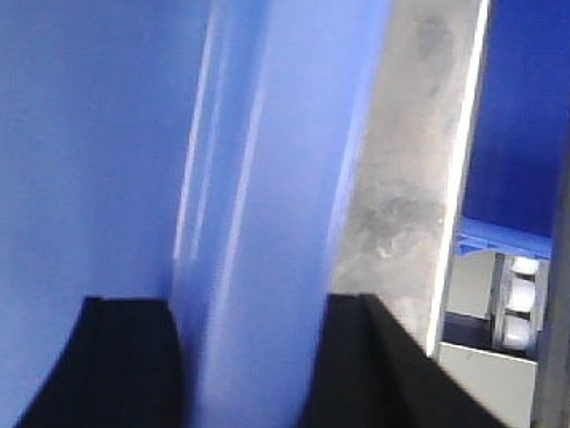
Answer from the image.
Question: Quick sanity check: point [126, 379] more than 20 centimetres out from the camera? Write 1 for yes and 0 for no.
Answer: 0

